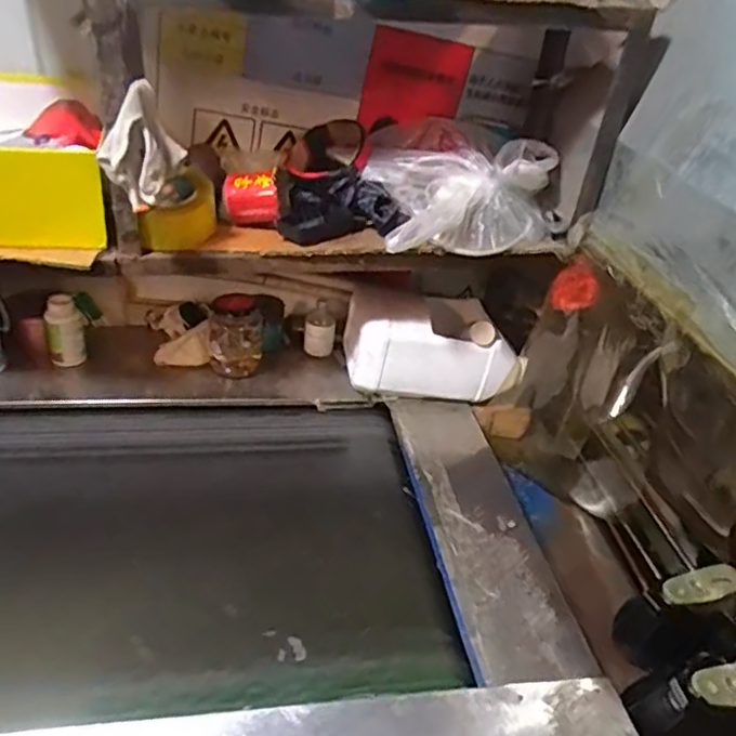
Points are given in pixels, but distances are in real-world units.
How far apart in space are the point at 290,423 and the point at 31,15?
66.2 centimetres

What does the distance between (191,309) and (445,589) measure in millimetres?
638

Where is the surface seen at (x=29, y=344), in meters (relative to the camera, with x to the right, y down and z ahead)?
(-0.514, -0.035, 0.984)

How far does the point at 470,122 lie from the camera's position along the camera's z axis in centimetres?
103.3

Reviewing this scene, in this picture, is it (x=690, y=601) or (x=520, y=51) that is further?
(x=520, y=51)

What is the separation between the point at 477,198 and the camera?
0.842 meters

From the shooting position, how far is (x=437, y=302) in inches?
41.55

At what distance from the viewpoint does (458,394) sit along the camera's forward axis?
1050 mm

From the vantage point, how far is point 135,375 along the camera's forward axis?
1.009 meters

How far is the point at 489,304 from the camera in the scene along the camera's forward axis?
1204mm

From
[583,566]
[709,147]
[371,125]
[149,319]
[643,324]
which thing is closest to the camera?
[709,147]

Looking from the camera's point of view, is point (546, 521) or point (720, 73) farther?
point (546, 521)

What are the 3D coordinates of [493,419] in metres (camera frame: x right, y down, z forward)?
(0.207, 0.085, 1.070)

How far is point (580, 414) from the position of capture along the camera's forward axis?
887 millimetres

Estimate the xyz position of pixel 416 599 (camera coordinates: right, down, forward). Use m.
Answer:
(0.055, 0.264, 0.738)

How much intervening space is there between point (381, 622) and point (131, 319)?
2.322 feet

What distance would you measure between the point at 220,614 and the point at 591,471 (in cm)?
57.8

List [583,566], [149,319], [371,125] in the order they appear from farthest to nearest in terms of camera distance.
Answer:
[149,319]
[371,125]
[583,566]

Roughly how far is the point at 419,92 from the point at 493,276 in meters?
0.337

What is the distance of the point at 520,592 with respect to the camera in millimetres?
745

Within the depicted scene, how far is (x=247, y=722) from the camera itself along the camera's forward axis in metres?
0.573

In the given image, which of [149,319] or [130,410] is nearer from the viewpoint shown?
[130,410]

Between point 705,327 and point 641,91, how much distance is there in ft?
1.042
